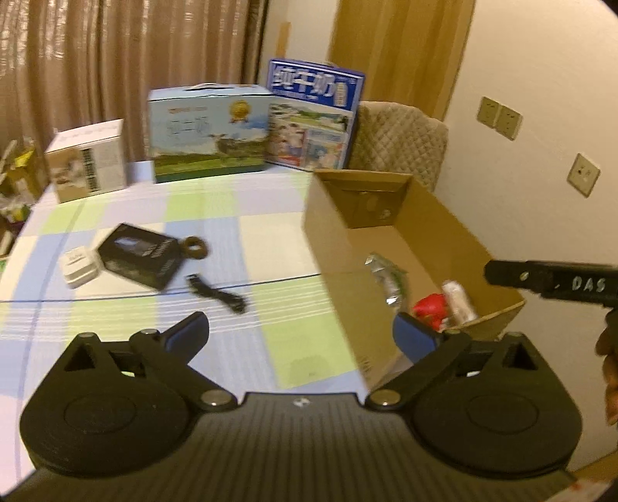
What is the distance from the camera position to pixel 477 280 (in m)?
0.382

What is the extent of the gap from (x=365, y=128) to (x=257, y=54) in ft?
2.876

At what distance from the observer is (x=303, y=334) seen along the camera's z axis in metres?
0.381

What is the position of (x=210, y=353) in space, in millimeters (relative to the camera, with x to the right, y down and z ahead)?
(-115, 137, 335)

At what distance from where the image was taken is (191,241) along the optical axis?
0.463 metres

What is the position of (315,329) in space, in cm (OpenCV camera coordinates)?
(2.0, 11.7, 38.8)

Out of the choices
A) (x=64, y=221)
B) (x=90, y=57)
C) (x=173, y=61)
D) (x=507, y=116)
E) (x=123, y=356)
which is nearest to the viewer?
(x=123, y=356)

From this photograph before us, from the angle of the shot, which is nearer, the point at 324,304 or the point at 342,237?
the point at 342,237

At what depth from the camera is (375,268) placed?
445 mm

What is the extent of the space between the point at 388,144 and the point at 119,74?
132.4cm

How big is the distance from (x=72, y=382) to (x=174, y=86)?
1597 mm

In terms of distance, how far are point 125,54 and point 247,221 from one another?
4.181ft

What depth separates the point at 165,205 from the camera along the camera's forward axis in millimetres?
546

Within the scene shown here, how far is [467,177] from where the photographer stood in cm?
85.4

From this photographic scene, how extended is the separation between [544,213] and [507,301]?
51.4 cm

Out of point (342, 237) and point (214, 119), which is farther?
point (214, 119)

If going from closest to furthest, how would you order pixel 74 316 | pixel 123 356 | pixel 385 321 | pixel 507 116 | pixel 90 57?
pixel 123 356
pixel 385 321
pixel 74 316
pixel 507 116
pixel 90 57

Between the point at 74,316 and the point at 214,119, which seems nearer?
the point at 74,316

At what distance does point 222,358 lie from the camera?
1.090ft

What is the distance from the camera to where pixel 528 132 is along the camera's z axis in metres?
0.596

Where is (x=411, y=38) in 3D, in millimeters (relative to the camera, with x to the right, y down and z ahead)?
(330, -622, 656)

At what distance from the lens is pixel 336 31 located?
60.0cm

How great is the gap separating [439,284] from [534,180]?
1.681ft
